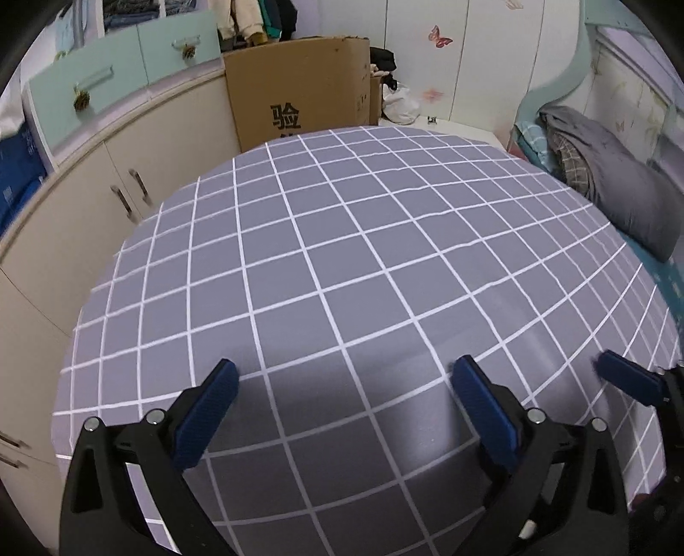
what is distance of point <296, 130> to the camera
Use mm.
789 mm.
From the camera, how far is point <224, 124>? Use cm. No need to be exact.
78 cm.
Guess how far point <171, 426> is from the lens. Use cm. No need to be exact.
6 cm.
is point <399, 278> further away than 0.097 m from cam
Yep.
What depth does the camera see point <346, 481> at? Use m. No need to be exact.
0.09 m.
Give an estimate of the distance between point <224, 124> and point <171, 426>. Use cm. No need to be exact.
105 cm.
